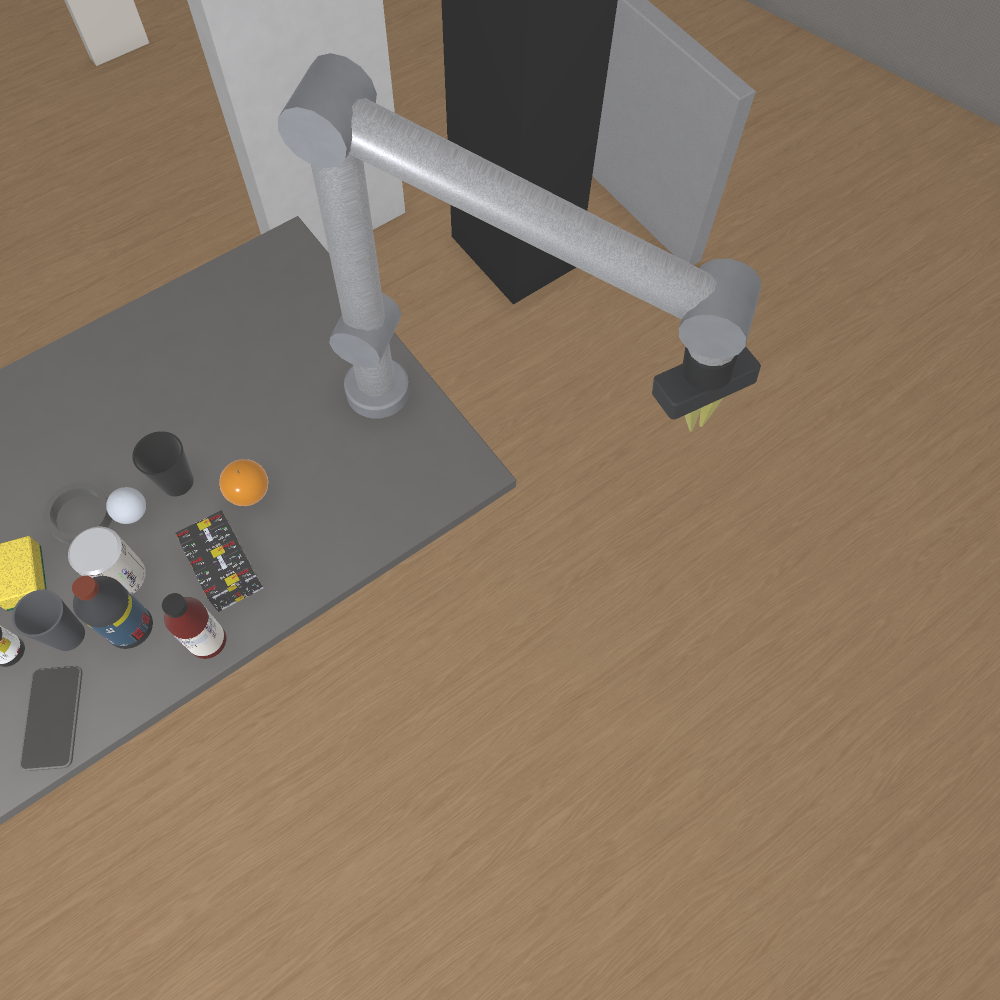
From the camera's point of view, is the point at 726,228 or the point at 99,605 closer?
the point at 99,605

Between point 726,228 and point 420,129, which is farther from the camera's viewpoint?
point 726,228

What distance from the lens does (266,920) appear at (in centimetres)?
196.3

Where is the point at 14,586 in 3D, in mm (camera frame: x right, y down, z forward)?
(-708, 126, 1330)

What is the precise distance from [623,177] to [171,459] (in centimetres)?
183.7

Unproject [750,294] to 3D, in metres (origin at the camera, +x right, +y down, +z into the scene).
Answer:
(0.294, -0.241, 1.072)

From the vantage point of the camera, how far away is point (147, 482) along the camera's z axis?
4.764 ft

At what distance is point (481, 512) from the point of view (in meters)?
2.388

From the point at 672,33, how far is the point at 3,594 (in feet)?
6.520

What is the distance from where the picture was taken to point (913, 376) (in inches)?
102.19

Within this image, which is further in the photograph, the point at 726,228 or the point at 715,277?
the point at 726,228

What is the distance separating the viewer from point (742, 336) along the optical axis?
106.0cm

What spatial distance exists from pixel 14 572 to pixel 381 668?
1.010 m

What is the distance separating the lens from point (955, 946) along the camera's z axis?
1.965 meters

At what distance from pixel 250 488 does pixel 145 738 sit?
103.4cm

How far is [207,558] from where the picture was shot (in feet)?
4.370

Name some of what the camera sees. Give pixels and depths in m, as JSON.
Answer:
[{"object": "bottle", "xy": [193, 625], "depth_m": 1.224}, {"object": "cup", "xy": [160, 459], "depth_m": 1.429}]

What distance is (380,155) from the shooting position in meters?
1.001
